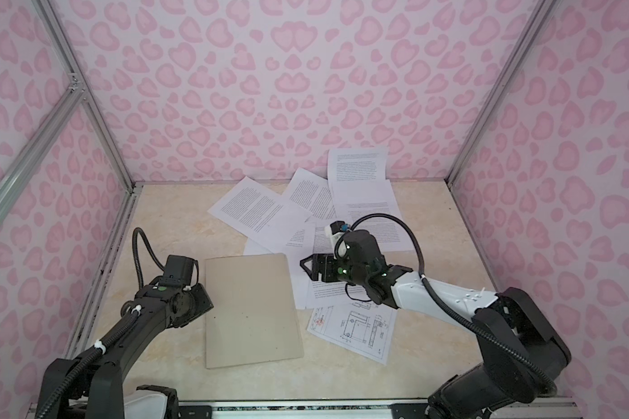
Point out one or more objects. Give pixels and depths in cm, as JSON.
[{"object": "white text sheet", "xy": [304, 182], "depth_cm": 123.4}]
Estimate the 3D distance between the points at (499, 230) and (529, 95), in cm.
39.1
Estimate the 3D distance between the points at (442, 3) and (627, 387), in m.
0.916
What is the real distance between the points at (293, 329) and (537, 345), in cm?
53.6
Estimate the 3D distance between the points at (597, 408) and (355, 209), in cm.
73.3
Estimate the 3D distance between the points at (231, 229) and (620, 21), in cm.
102.5
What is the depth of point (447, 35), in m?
0.885
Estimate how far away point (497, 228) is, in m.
1.035
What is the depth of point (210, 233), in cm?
109.9
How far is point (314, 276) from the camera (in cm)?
80.9
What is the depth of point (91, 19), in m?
0.848
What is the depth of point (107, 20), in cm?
84.9
